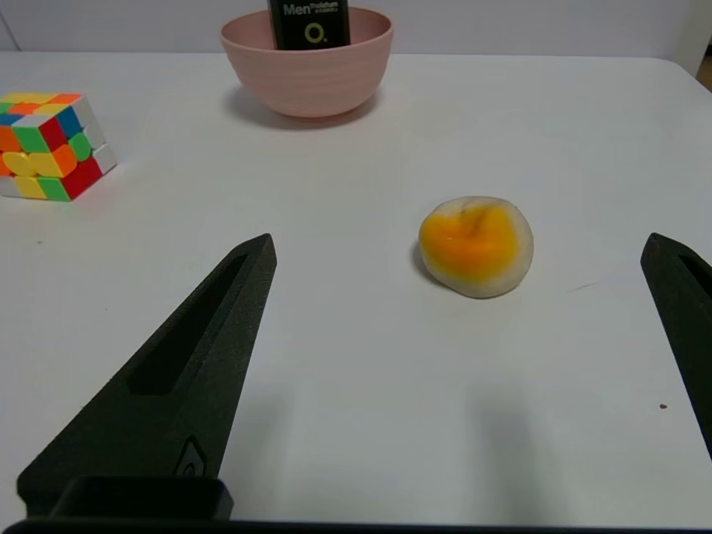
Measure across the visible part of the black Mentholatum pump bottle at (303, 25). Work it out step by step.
Real size ~ 6.2 cm
Endpoints: (272, 25), (348, 25)
Size in pixels = 348 - 272 = 76 px
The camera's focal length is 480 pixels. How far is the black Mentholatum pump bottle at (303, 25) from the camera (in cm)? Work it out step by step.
Distance from the camera = focal length * real size / size in pixels = 480 * 6.2 / 76 = 39.2 cm
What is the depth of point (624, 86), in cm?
50.4
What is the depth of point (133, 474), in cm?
6.1
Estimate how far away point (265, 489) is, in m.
0.189
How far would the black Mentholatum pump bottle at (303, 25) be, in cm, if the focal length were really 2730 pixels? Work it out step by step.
Distance from the camera = focal length * real size / size in pixels = 2730 * 6.2 / 76 = 222.7 cm
